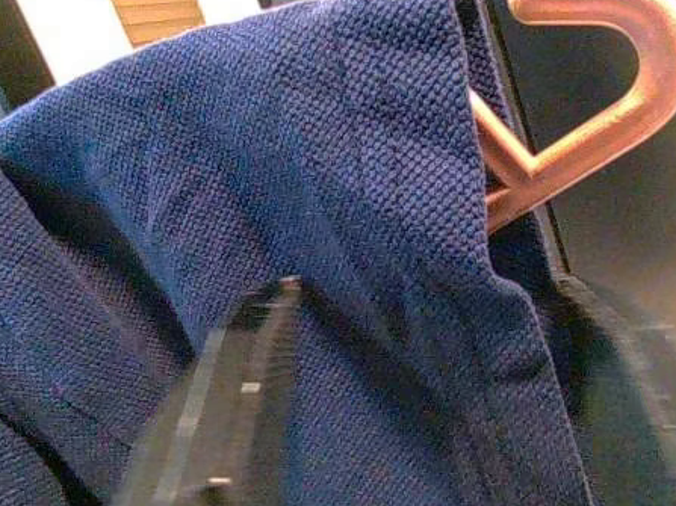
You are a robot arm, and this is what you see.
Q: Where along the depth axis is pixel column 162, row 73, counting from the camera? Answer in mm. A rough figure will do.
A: 95
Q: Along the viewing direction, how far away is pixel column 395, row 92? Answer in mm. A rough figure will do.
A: 82
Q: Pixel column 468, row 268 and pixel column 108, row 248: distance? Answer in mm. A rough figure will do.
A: 66
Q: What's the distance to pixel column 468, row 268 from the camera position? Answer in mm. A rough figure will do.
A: 82
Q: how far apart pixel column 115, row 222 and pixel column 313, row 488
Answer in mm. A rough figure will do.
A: 58
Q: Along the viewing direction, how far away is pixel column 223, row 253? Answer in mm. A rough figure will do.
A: 104
